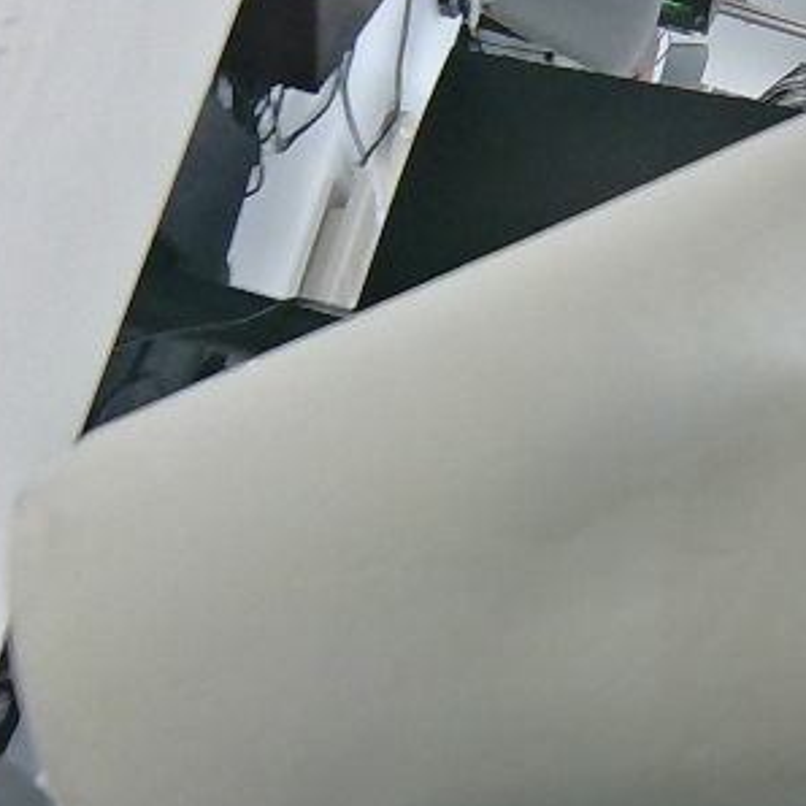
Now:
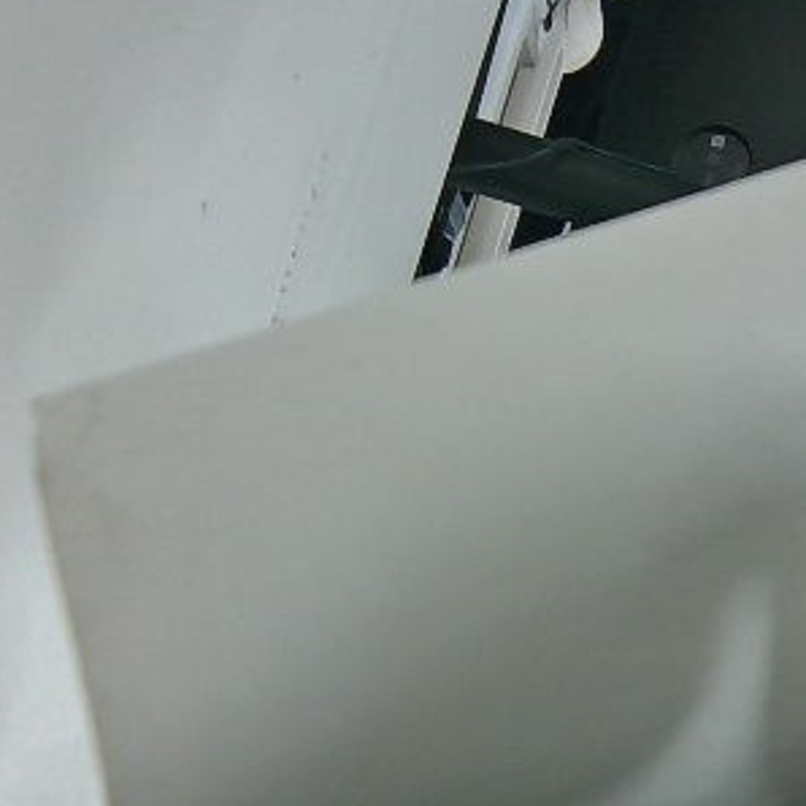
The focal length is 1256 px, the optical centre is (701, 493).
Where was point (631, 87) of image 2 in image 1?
[396, 238]
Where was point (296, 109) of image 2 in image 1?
out of view
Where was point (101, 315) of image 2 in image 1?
out of view
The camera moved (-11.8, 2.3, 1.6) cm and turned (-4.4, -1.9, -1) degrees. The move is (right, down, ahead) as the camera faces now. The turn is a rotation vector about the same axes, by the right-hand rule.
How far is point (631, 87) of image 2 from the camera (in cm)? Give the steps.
Same point in image 1: (396, 238)
Lens distortion: small
With the camera's turn undone = (396, 238) rotated by (4.4, 1.9, 1) degrees = (440, 133)
Shift in x = 440 - 631 = -191 px
Pixels from centre = 440 - 701 = -261 px
Depth = (focal length * move right - pixels from centre * move ahead) / shift = (1256 * (-11.8) - (-261) * 1.6) / (-191) = (-14820.8 - (-417.6)) / (-191) = -14403.2 / (-191) = 75.4 cm
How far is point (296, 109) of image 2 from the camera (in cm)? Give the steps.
Same point in image 1: out of view, so can't triangulate
Depth by eye ≈ 30.1 cm
